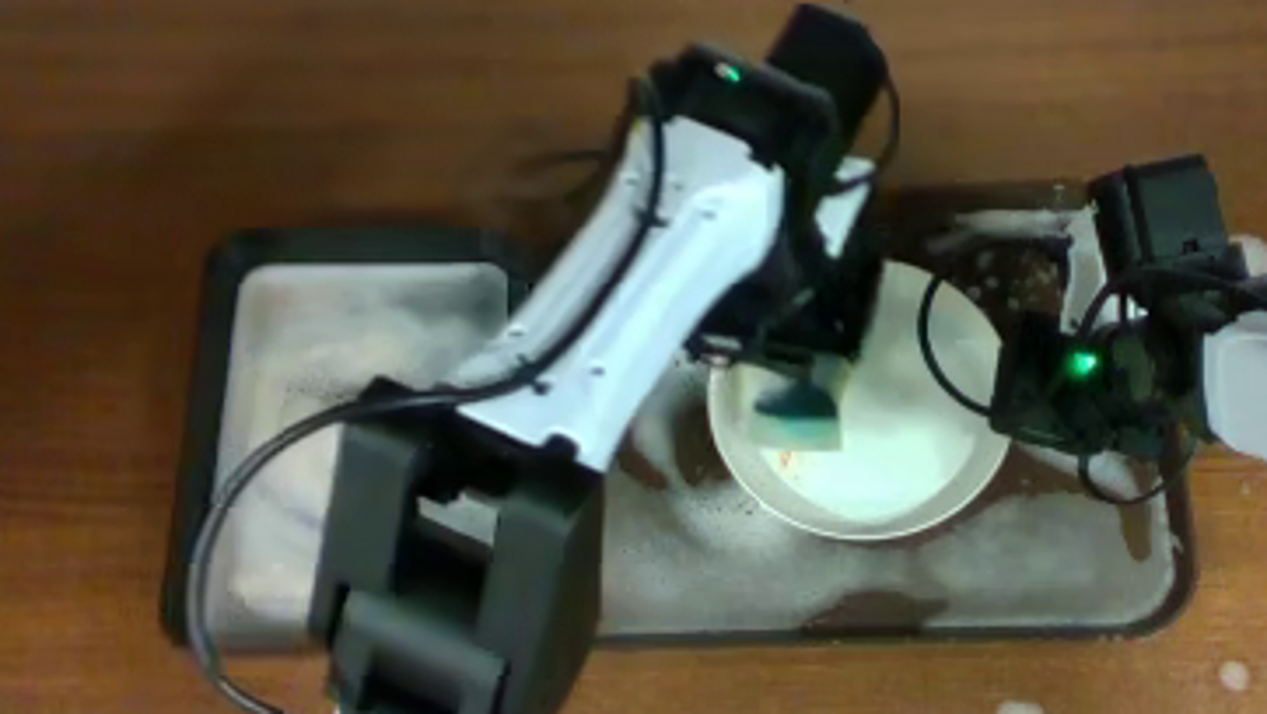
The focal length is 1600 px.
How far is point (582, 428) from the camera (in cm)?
55.7
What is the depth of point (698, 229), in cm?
62.3
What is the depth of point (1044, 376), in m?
0.863
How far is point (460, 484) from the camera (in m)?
0.591
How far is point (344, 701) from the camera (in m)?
0.591
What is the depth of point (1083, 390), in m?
0.836
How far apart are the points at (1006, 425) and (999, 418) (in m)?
0.006
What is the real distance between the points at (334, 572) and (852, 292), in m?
0.349
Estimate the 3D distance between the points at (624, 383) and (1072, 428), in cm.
34.9
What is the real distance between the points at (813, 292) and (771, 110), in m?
0.162
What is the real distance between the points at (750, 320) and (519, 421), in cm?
27.9
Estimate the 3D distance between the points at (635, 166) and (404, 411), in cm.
15.2
